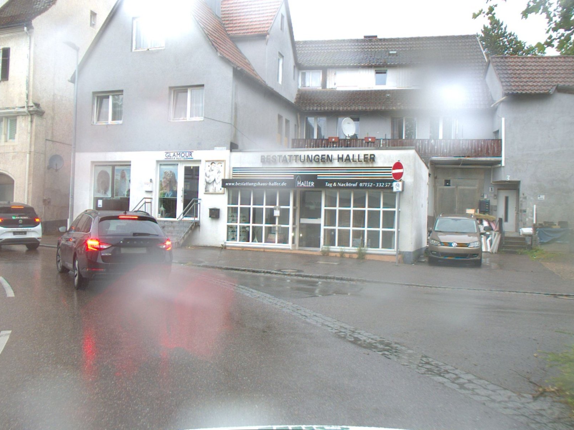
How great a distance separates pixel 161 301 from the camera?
10375mm

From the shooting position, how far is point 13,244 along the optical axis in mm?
18308

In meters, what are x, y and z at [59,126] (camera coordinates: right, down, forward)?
(-11.12, -4.12, 27.98)

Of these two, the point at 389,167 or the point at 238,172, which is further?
the point at 238,172

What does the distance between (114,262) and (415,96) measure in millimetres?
23715

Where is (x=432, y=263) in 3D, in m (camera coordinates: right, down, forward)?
(5.11, 1.63, 20.54)

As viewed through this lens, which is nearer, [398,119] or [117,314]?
[117,314]

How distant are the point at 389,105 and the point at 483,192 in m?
6.49

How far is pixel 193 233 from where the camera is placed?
23070 millimetres

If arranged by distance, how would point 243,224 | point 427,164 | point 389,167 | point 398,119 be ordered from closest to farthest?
point 389,167 → point 243,224 → point 427,164 → point 398,119

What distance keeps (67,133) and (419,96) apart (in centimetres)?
1827

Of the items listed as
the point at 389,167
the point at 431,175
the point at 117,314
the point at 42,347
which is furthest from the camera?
the point at 431,175

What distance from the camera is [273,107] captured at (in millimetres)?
27634

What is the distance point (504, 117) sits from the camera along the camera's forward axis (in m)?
29.1

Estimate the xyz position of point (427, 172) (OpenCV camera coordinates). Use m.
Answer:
(6.09, -1.77, 25.33)

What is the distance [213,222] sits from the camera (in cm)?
2284

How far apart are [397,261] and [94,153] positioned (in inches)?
543

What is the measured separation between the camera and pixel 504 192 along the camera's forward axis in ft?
98.7

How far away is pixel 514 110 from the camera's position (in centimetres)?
2863

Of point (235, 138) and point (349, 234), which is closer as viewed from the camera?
point (349, 234)

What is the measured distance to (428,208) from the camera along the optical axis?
26.8 metres

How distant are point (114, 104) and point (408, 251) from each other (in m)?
14.0

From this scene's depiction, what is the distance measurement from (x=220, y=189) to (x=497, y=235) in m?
13.7
